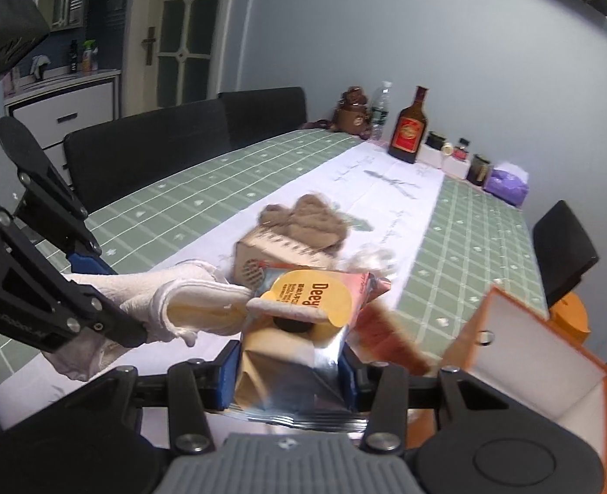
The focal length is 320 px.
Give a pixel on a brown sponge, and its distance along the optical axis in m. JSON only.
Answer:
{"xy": [390, 332], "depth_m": 0.263}

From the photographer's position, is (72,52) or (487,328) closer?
(487,328)

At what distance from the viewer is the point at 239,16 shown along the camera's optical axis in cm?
114.6

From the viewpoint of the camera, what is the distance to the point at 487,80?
87.1cm

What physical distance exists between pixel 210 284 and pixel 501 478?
162 mm

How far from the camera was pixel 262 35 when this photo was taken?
1158 millimetres

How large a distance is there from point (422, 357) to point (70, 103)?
2037 millimetres

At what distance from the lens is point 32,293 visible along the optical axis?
0.297ft

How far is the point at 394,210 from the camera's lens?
26.62 inches

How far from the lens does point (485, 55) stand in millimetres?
834

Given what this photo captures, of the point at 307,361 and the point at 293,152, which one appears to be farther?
the point at 293,152

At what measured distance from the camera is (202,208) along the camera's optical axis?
0.541 m

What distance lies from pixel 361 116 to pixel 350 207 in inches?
23.19

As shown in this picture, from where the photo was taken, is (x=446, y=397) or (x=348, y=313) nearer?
(x=446, y=397)

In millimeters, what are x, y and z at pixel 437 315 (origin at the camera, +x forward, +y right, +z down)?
(436, 196, 96)

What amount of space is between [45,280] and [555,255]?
36.27 inches

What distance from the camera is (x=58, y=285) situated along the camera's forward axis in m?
0.108

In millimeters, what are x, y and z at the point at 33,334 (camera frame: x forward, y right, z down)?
(89, -103, 31)
